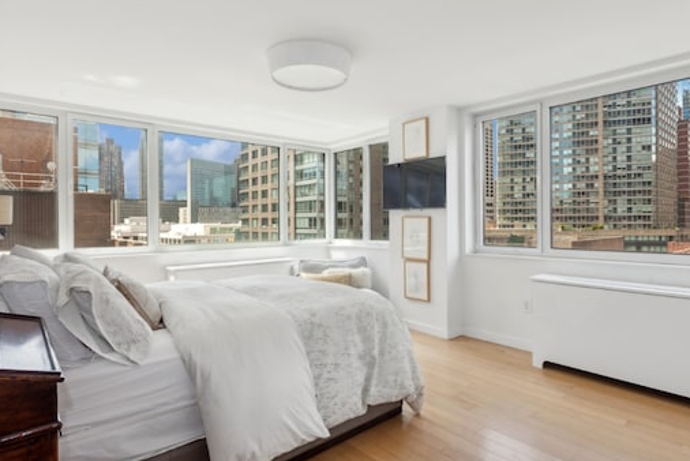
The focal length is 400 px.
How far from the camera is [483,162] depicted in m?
4.17

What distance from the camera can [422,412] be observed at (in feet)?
8.62

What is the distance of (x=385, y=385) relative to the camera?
238 centimetres

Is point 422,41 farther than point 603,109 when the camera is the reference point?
No

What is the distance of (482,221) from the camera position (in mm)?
4228

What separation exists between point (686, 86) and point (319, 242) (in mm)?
4483

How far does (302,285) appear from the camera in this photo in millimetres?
2805

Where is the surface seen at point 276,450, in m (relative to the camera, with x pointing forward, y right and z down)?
(1.80, -0.29, 0.95)

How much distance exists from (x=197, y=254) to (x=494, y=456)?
12.5 feet

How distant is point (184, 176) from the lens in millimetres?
4898

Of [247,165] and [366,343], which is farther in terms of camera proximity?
[247,165]

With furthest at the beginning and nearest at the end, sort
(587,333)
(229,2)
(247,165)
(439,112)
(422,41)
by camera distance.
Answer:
1. (247,165)
2. (439,112)
3. (587,333)
4. (422,41)
5. (229,2)

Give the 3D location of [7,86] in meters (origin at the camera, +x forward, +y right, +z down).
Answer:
(3.48, -2.80, -1.20)

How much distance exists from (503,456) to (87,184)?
435 cm

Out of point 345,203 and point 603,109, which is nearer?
point 603,109

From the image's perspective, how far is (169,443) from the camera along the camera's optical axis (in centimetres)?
171

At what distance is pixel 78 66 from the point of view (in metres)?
3.03

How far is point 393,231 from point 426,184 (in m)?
0.75

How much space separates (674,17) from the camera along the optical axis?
2185 mm

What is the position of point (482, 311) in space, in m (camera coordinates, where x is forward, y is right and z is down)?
(4.11, 1.42, 0.83)

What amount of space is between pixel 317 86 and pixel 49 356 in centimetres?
231

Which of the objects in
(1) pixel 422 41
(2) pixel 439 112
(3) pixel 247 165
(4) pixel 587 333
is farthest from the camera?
(3) pixel 247 165

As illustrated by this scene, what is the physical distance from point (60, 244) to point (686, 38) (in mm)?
5414
